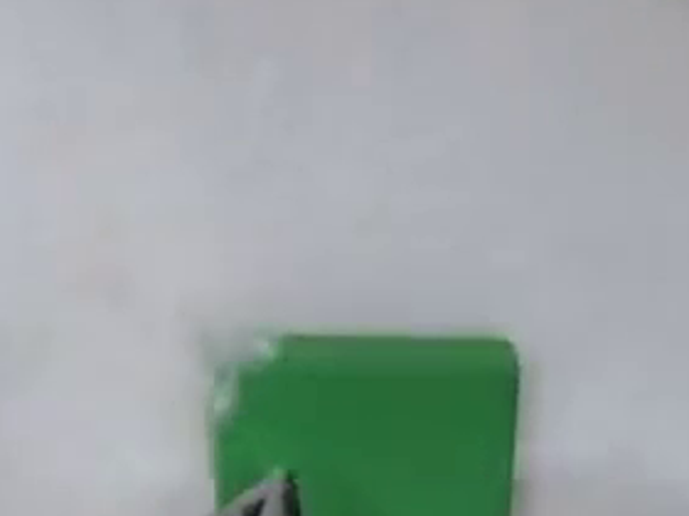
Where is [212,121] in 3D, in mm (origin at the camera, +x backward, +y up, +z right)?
(-123, 15, -14)

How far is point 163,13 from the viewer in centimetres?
12.0

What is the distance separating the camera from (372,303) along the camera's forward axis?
0.130m

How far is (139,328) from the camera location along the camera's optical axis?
0.435ft

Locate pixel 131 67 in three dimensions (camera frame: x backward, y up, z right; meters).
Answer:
(-0.122, 0.020, -0.023)

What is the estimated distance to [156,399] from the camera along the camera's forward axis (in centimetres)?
13.6

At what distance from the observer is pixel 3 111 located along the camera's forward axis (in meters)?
0.124

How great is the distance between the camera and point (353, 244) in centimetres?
12.8

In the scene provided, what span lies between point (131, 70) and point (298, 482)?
52 mm

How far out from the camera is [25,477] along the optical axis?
0.141m

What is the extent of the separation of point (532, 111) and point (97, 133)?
0.048 meters

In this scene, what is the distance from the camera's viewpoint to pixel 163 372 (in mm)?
135

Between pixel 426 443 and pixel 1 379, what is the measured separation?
0.172ft

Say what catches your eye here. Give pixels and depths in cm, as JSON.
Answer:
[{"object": "green square", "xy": [372, 470], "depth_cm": 13.3}]
